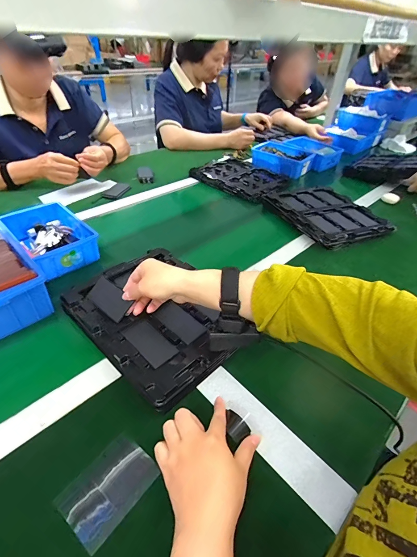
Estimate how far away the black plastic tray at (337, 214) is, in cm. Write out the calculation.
Opposite edges: (263, 198), (394, 229)
True size ≈ 36.2 cm
Size in the image = √((394 - 263)² + (229 - 198)²) = 135 px
Focal length ≈ 300 px
Depth = focal length × true size / size in the image = 300 × 36.2 / 135 = 80.4 cm
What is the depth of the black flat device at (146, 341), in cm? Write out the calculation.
Opposite edges: (133, 324), (168, 361)
True size ≈ 7.5 cm
Size in the image = √((168 - 133)² + (361 - 324)²) = 51 px
Depth = focal length × true size / size in the image = 300 × 7.5 / 51 = 44.1 cm
